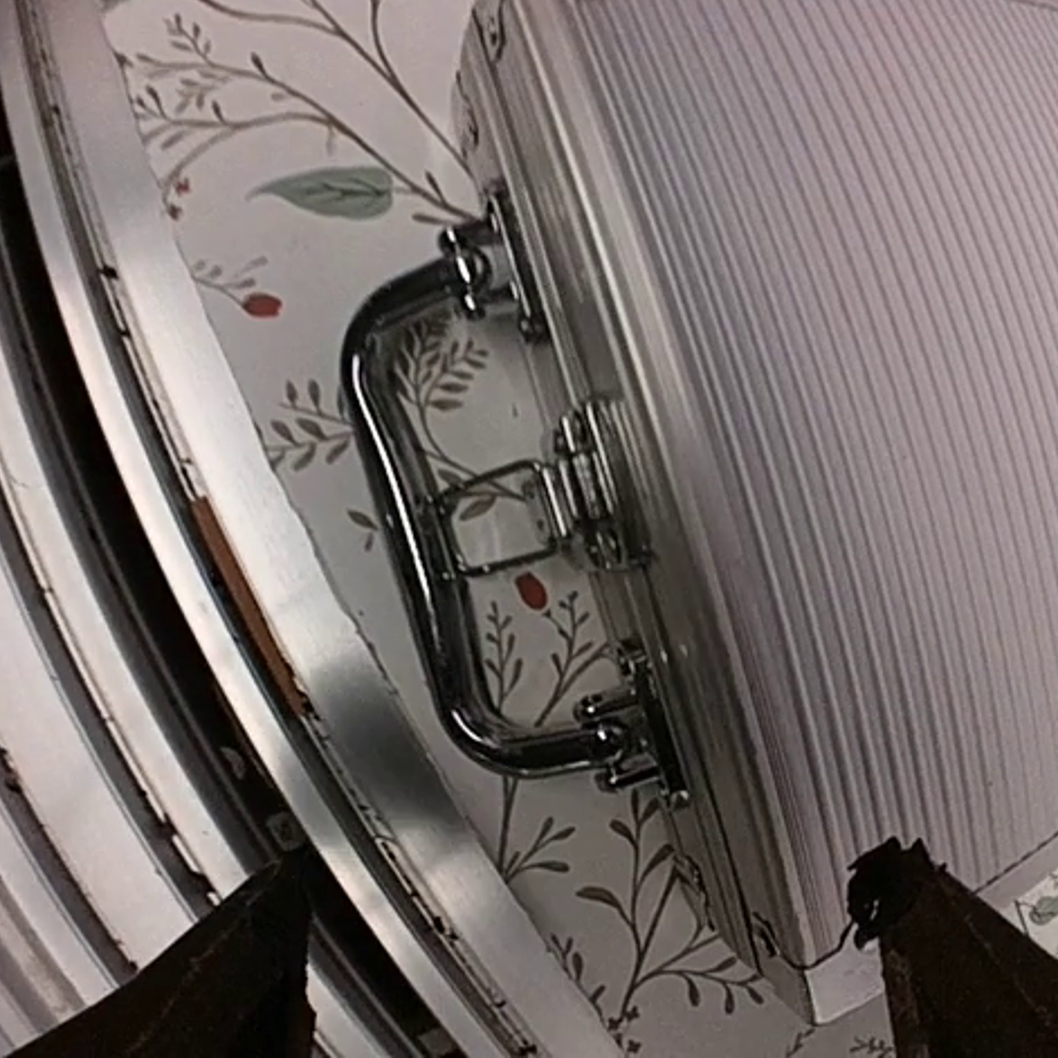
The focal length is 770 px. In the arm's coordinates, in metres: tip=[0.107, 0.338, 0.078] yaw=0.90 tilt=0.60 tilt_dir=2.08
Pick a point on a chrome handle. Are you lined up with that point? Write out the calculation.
Chrome handle: pixel (461, 281)
Spot straight below the gripper: (512, 788)
Error right in the image: about -0.012 m
Error up in the image: about 0.107 m
Image right, in the arm's axes = (cos(yaw), sin(yaw)) = (cos(0.90), sin(0.90)) = (0.622, 0.783)
Image up, in the arm's axes = (-sin(yaw), cos(yaw)) = (-0.783, 0.622)
Move = error right * image right + error up * image up = -0.012 * (0.622, 0.783) + 0.107 * (-0.783, 0.622) = (-0.091, 0.057) m
Target = tip + move = (0.107, 0.338) + (-0.091, 0.057) = (0.016, 0.395) m
Distance to move = sqrt((-0.091)^2 + 0.057^2) = 0.107 m
Lined up (within 0.02 m)? 0.107 >= 0.02, so no
